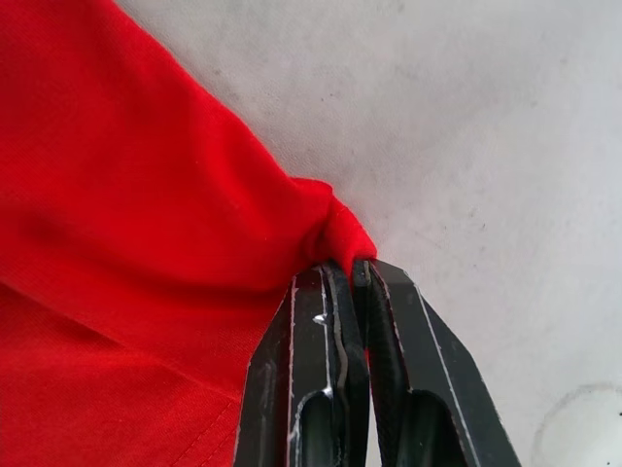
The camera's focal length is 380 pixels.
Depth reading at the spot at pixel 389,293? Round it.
7 cm
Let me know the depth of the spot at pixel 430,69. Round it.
10 cm
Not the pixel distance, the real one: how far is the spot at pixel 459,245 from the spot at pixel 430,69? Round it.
5 cm
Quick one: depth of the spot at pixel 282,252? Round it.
9 cm
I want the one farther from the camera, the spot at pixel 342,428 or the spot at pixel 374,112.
the spot at pixel 374,112
